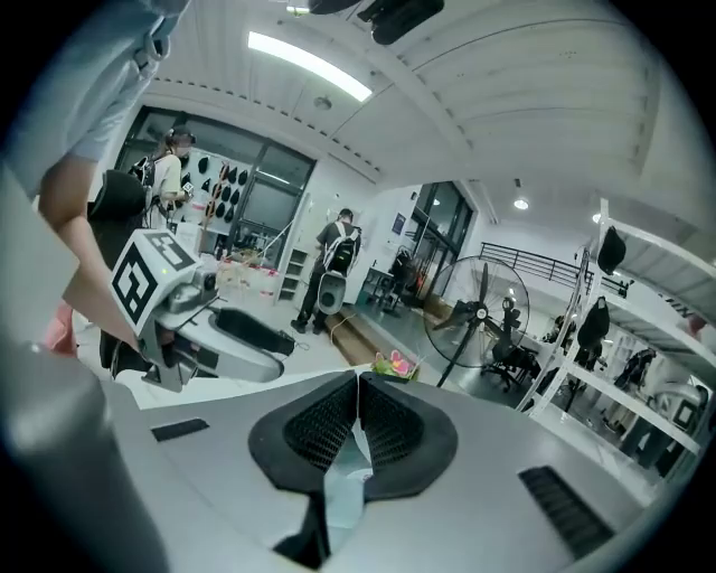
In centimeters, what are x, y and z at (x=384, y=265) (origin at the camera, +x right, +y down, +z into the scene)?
(56.3, -55.0, 375.9)

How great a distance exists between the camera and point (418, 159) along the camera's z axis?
2113 millimetres

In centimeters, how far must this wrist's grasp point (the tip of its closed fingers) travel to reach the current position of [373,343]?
202.4

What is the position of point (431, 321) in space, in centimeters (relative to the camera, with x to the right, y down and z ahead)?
(51.0, 22.4, 113.6)

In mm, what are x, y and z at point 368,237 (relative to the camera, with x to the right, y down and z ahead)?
(183, -1028, 3227)

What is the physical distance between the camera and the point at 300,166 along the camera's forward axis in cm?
255.0

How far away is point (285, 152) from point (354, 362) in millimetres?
3453

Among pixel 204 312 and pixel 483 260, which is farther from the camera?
pixel 483 260

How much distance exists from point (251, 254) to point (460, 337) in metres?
3.055

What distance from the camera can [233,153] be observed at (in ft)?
6.273

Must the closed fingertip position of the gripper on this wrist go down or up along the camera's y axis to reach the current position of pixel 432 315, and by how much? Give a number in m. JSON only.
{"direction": "down", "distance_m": 0.126}

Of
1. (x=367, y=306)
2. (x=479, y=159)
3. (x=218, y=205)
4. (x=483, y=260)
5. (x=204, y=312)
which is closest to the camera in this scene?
(x=204, y=312)

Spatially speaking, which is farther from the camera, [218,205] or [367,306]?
[367,306]

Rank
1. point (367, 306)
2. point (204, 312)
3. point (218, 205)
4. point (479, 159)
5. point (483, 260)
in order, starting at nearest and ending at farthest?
point (204, 312) → point (483, 260) → point (479, 159) → point (218, 205) → point (367, 306)

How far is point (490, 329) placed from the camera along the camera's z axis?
0.983 m

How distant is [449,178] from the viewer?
1.909m

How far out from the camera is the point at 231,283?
83.35 inches

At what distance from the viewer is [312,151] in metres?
2.338

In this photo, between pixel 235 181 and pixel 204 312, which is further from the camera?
pixel 235 181

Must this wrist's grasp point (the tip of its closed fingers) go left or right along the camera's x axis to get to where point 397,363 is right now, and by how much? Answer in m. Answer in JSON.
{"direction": "right", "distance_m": 0.095}

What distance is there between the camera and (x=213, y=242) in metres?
2.193

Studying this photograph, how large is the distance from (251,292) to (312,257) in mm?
1069

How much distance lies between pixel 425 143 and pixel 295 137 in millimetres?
1962

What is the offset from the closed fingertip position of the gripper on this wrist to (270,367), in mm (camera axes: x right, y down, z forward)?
(-74, 17, 29)

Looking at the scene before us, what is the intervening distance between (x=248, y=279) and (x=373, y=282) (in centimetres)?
241.6

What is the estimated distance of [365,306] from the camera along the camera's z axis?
3.304m

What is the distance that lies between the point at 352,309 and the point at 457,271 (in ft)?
6.901
